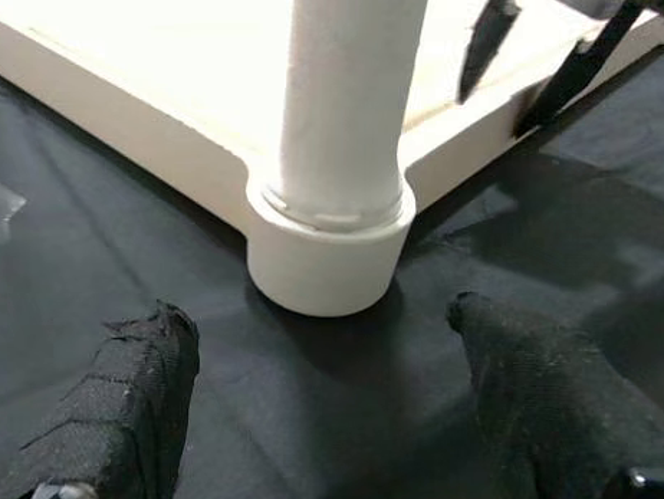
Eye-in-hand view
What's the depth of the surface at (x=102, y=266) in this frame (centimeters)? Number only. 20.9
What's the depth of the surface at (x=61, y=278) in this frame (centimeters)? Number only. 20.2
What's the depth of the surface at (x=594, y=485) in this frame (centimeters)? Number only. 6.5
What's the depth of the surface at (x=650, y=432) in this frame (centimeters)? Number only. 6.5
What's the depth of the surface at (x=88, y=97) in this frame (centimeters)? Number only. 26.2
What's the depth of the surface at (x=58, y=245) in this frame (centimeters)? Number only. 21.5
